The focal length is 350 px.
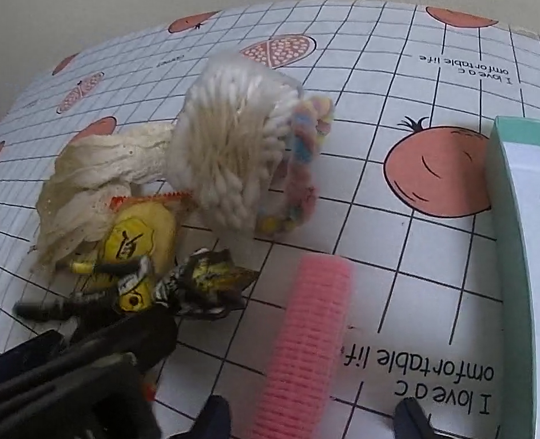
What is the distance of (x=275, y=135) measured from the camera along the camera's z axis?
0.496 feet

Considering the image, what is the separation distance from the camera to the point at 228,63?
0.560ft

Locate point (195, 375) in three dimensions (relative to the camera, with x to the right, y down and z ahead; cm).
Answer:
(-3.4, 6.7, 14.2)

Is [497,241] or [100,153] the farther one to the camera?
[100,153]

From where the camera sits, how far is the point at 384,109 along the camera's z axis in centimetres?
20.1

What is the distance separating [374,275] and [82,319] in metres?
0.127

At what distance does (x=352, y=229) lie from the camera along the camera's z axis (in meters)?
0.160

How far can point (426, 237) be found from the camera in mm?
147

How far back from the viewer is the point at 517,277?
0.104 m

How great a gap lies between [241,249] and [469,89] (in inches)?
7.06

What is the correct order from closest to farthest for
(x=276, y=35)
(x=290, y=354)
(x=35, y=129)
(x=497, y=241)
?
(x=290, y=354) < (x=497, y=241) < (x=276, y=35) < (x=35, y=129)

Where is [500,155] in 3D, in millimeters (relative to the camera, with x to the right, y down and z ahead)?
(97, -34, 129)

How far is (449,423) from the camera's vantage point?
101mm

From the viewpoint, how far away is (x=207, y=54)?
310 mm

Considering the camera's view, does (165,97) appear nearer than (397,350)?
No

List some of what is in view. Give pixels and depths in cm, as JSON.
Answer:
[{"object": "pink hair roller", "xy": [297, 376], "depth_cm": 10.6}, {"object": "green tray", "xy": [508, 308], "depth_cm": 11.1}]

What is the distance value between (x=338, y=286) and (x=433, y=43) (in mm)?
228

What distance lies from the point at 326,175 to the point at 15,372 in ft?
0.587
